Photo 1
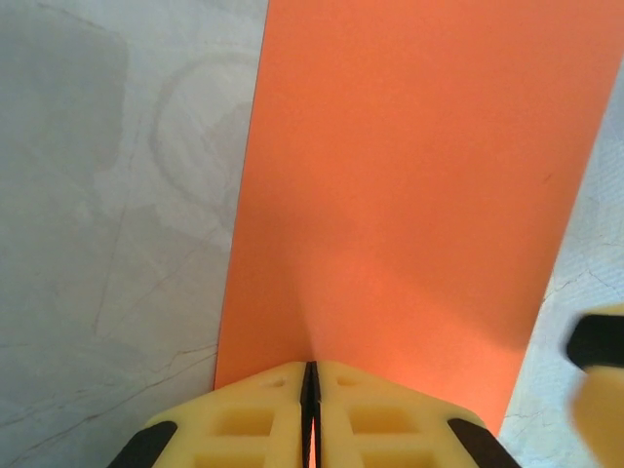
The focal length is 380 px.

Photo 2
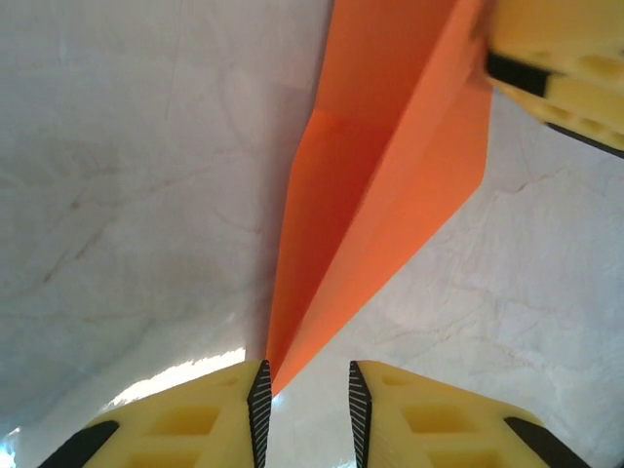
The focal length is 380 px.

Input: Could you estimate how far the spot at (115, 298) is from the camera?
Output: 9.9 centimetres
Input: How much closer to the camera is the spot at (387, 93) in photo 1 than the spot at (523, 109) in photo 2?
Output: 10.7 centimetres
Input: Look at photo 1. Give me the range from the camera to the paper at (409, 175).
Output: 9.4 centimetres
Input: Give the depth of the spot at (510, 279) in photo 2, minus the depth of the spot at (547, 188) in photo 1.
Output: 6.0 centimetres
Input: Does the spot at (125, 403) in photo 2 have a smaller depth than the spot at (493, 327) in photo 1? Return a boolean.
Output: true
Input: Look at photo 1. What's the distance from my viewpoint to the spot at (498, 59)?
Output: 10.1 centimetres
